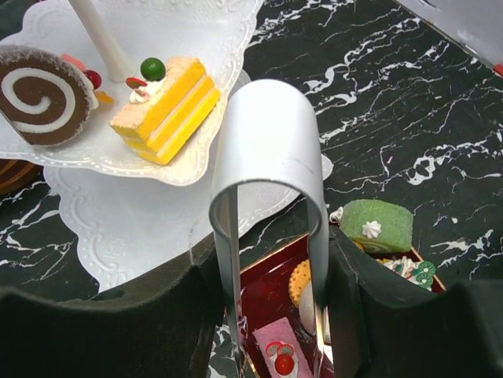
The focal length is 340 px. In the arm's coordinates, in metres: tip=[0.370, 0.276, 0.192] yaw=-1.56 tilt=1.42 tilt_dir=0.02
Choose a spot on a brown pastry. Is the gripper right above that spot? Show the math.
Brown pastry: at (38, 88)
Where the gripper would land: (292, 315)
Gap right in the picture ~ -0.143 m
Gap up in the picture ~ 0.095 m
Picture right, in the arm's axes = (cos(yaw), sin(yaw)) = (cos(-1.56), sin(-1.56)) = (0.011, -1.000)
Picture up, in the arm's axes = (-sin(yaw), cos(yaw)) = (1.000, 0.011)
Move = gap right * picture right + gap up * picture up = -0.143 * (0.011, -1.000) + 0.095 * (1.000, 0.011) = (0.093, 0.144) m
New position = tip + move = (0.370, 0.276) + (0.093, 0.144) = (0.463, 0.420) m
Length of the move = sqrt(0.093**2 + 0.144**2) = 0.171 m
Lined up (within 0.02 m)? 0.171 >= 0.02, so no
